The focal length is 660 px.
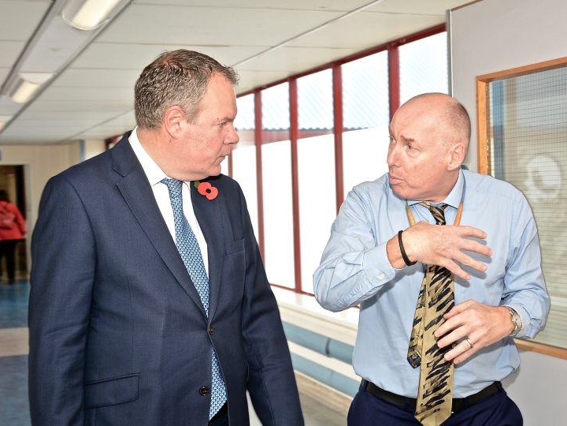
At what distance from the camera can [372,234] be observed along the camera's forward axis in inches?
82.2

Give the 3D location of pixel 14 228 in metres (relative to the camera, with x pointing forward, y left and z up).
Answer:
(12.66, 5.12, -0.29)

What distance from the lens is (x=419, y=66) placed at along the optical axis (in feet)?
17.2

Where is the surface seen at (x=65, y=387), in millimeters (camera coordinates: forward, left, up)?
(1595, 522, -418)

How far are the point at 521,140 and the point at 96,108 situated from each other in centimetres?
741

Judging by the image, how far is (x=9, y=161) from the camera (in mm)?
15922

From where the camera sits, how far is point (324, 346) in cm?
556

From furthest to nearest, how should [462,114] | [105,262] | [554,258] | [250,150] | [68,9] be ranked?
1. [250,150]
2. [68,9]
3. [554,258]
4. [462,114]
5. [105,262]

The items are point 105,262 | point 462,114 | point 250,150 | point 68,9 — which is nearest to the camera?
point 105,262

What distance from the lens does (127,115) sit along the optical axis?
393 inches

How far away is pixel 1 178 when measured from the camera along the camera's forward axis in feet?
67.1

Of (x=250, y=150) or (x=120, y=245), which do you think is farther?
(x=250, y=150)

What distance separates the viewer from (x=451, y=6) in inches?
169

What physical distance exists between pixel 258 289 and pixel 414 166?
60 centimetres

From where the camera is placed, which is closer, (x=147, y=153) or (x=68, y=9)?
(x=147, y=153)

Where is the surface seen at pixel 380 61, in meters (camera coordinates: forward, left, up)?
(5.68, -0.83, 1.30)

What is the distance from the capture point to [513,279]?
6.69 ft

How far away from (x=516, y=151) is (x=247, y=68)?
418cm

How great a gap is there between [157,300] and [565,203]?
161 cm

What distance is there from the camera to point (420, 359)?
193cm

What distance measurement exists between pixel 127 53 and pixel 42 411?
423 centimetres

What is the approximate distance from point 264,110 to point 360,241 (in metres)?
6.08

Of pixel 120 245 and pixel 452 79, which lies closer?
pixel 120 245
